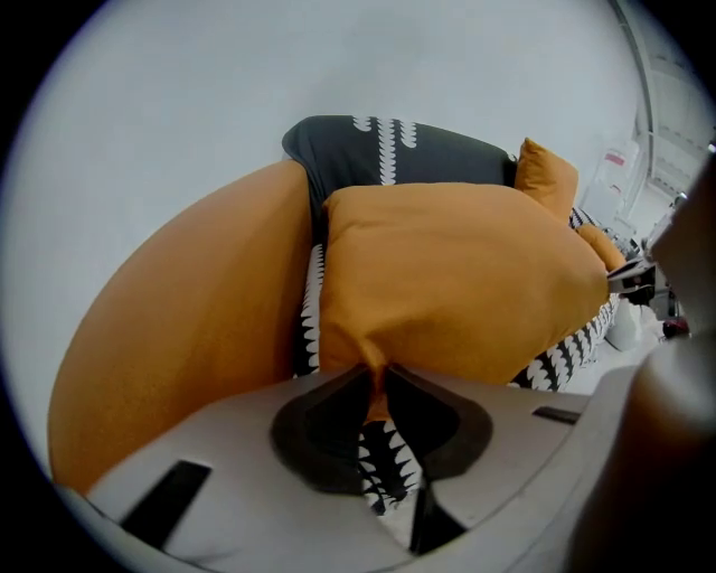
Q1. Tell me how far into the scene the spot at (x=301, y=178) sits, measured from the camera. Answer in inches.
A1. 11.6 inches

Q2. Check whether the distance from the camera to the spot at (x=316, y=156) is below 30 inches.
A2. yes

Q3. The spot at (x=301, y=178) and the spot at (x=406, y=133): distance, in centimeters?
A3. 32.7 centimeters

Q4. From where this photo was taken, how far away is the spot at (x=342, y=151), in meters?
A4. 0.361 meters

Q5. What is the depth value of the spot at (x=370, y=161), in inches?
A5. 15.2 inches

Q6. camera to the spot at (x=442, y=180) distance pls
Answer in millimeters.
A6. 442 millimeters

